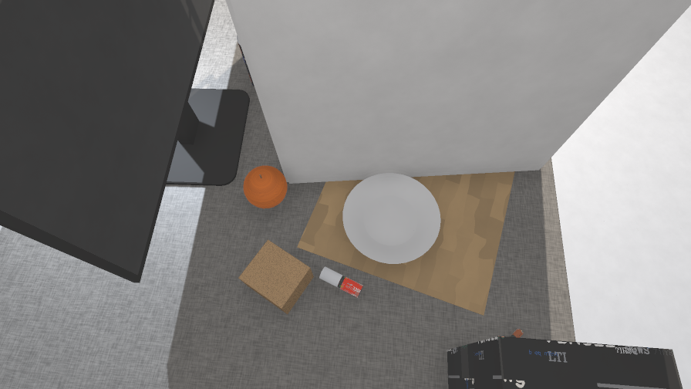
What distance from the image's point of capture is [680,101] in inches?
65.89

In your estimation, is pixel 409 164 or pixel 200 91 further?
pixel 200 91

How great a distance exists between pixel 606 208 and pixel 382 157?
1.246 m

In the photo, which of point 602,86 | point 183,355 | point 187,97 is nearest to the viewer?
point 602,86

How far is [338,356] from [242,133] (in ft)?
1.455

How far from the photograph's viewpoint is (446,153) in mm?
647

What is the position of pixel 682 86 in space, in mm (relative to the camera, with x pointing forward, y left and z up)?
(1707, -1490, 475)

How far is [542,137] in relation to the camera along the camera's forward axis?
2.024 feet

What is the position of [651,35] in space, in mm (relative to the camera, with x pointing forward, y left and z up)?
(433, -343, 178)

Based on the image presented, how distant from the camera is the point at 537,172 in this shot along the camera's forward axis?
71.8cm

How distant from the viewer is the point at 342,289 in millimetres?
619

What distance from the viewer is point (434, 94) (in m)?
0.506

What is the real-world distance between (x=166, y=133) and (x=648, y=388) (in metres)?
0.683

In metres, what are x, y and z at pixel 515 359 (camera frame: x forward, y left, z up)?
(0.375, -0.165, -0.160)

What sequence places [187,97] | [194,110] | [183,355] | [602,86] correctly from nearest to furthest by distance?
[602,86]
[183,355]
[187,97]
[194,110]

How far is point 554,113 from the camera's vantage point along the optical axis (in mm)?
560

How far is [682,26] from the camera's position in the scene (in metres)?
1.861

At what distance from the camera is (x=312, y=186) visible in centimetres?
71.2

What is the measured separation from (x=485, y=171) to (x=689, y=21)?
1994 millimetres

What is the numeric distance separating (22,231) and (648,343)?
1.639 metres

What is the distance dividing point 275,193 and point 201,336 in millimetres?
251
